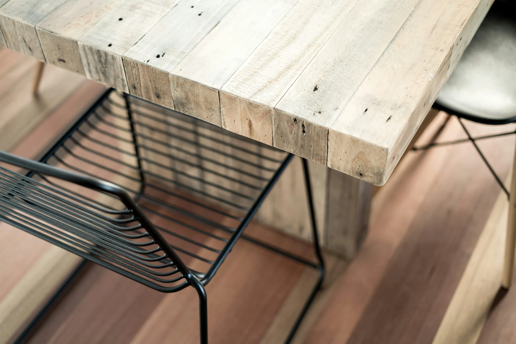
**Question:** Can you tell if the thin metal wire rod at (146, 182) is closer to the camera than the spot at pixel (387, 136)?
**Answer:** no

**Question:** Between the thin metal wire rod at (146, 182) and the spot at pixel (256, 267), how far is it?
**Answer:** about 0.37 m

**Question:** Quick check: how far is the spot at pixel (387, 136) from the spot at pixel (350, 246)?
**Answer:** about 0.77 m

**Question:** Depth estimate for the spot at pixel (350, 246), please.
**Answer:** about 1.96 m

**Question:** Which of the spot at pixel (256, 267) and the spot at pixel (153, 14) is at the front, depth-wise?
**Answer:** the spot at pixel (153, 14)

